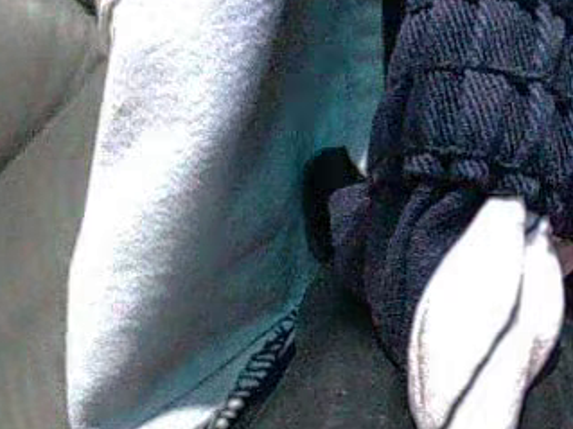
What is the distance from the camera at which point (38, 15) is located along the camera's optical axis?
3.011ft

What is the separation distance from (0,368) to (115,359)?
0.68 m

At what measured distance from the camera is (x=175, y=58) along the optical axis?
0.08 metres

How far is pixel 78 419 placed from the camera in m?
0.10

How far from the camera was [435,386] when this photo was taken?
60 mm

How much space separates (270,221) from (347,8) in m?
0.03

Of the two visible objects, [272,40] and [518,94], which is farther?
[272,40]

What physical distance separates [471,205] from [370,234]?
0.045ft

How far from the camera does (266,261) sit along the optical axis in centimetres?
10.3

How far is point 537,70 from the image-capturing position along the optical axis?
6.4cm

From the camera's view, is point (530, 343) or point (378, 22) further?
point (378, 22)

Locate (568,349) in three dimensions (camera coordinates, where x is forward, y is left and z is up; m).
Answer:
(0.066, -0.027, -0.013)

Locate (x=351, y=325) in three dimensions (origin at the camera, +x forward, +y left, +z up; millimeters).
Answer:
(76, -7, -12)

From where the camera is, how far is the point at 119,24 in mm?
85

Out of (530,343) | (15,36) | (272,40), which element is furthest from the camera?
(15,36)

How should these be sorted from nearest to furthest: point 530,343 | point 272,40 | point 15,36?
point 530,343
point 272,40
point 15,36

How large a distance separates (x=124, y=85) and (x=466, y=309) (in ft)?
0.16

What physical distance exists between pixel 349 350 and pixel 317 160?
41mm

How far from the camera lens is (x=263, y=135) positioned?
97mm

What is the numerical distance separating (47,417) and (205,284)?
589 mm

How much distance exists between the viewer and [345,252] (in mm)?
91

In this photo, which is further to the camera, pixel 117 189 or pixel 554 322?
pixel 117 189

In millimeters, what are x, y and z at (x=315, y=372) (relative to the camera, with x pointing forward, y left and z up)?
(70, -3, -15)
